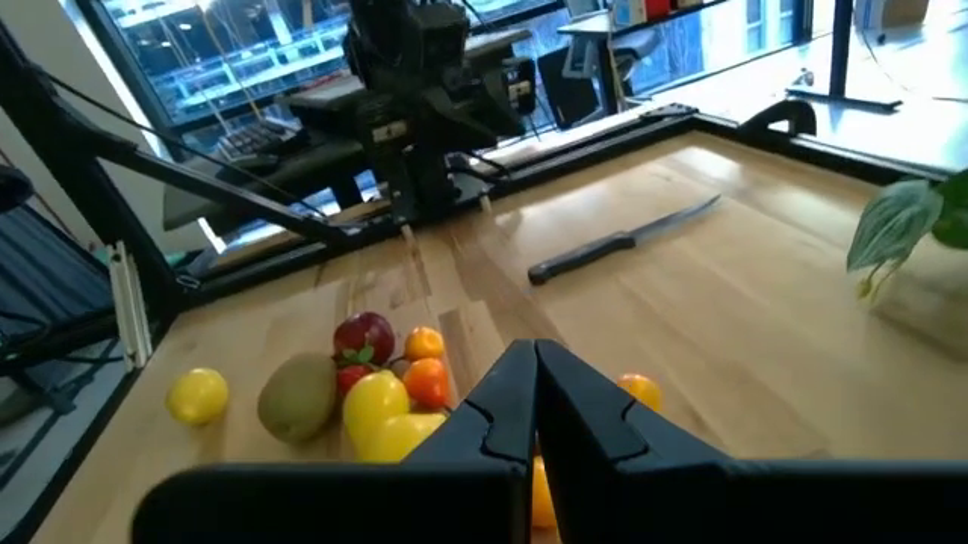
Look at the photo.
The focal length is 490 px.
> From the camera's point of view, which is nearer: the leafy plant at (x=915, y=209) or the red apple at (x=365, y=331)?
Looks like the leafy plant.
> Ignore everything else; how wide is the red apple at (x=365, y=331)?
Around 1.8in, I'd say.
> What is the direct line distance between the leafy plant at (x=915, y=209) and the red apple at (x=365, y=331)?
approx 14.1in
